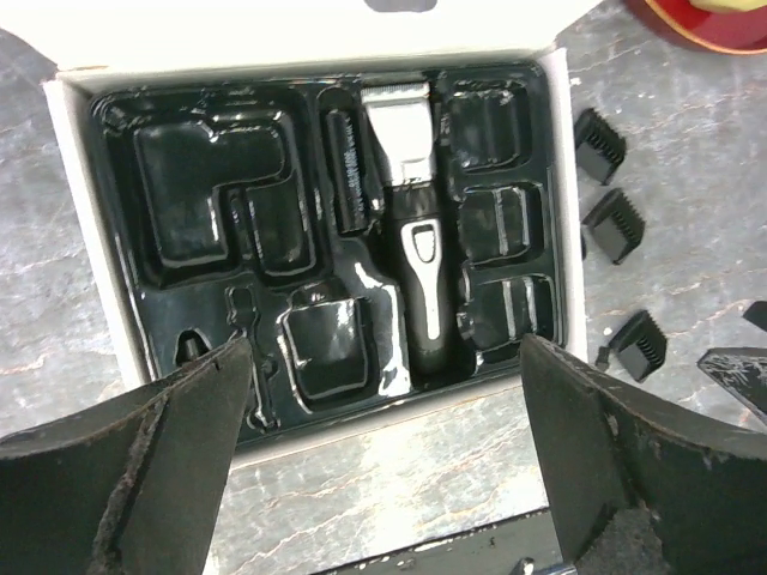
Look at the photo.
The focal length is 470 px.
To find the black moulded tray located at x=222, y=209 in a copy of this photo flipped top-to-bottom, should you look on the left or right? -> left
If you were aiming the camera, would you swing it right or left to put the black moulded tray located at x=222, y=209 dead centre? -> left
